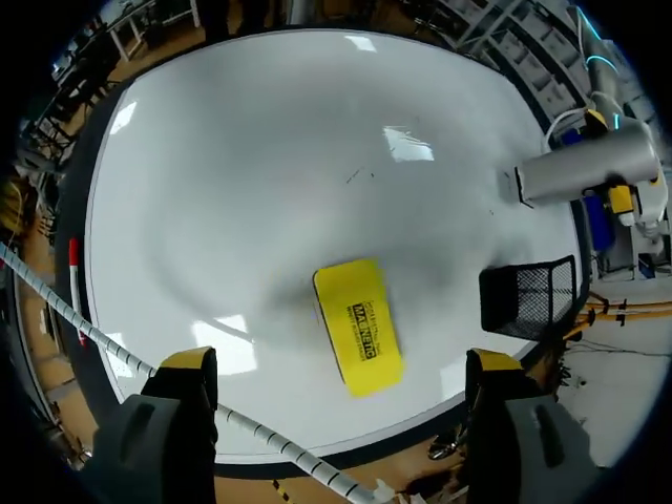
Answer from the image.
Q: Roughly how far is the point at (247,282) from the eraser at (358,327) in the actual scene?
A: Somewhere around 9.7 centimeters.
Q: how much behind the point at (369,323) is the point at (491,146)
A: Something like 8.1 centimeters.
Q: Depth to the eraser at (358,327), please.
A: About 16.1 centimeters from the camera.
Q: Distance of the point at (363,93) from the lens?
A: It's roughly 21.2 centimeters from the lens.
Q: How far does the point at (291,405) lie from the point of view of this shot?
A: The depth is 16.8 centimeters.
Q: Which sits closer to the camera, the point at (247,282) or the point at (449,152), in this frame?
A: That's the point at (247,282).
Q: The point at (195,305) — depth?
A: Estimated at 16.2 centimeters.
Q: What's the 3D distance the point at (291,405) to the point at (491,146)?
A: That's roughly 41.3 centimeters.
